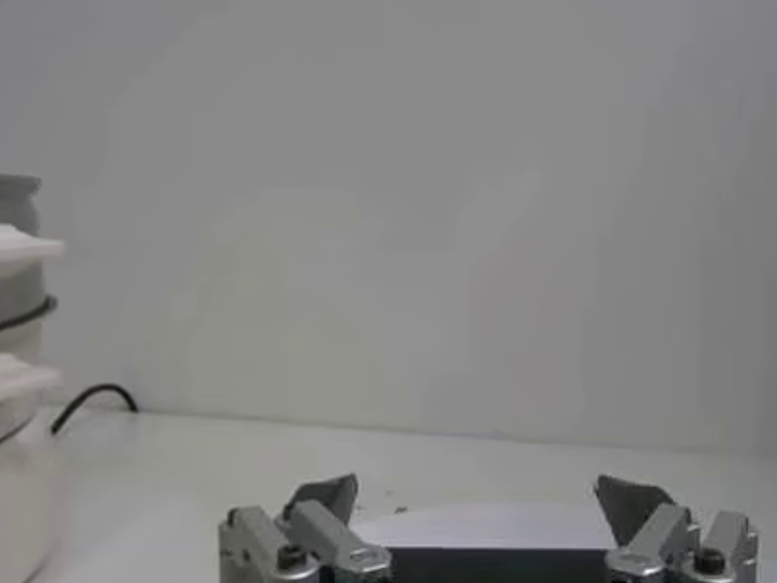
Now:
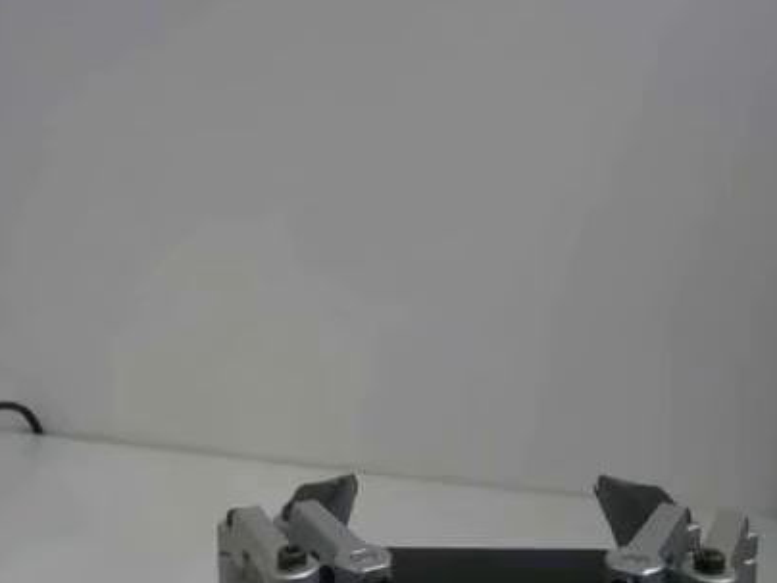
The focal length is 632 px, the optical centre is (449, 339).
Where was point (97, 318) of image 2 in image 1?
[179, 307]
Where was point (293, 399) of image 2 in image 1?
[356, 371]
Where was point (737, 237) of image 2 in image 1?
[762, 203]
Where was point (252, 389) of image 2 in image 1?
[320, 364]
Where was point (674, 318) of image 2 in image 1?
[704, 282]
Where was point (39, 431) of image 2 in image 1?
[135, 409]
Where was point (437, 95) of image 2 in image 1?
[475, 87]
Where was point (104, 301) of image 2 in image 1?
[185, 291]
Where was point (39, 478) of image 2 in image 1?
[143, 449]
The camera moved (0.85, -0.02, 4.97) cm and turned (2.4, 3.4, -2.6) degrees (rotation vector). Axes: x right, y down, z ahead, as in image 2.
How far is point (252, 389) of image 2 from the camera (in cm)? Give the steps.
Same point in image 1: (320, 364)
Lens distortion: small
Without the rotation = (320, 364) rotated by (-2.4, -3.4, 2.6) degrees = (278, 384)
Parallax in x = 278 - 252 = 26 px
Pixels from centre = 278 - 449 = -171 px
Depth = (focal length * move right - pixels from centre * move ahead) / parallax = (632 * 0.85 - (-171) * 4.97) / 26 = (537.2 - (-849.87)) / 26 = 1387.07 / 26 = 53.3 cm
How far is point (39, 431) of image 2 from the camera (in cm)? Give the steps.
Same point in image 1: (135, 409)
Lens distortion: small
Without the rotation = (135, 409) rotated by (-2.4, -3.4, 2.6) degrees = (81, 423)
Parallax in x = 81 - 39 = 42 px
Pixels from centre = 81 - 449 = -368 px
Depth = (focal length * move right - pixels from centre * move ahead) / parallax = (632 * 0.85 - (-368) * 4.97) / 42 = (537.2 - (-1828.96)) / 42 = 2366.16 / 42 = 56.3 cm
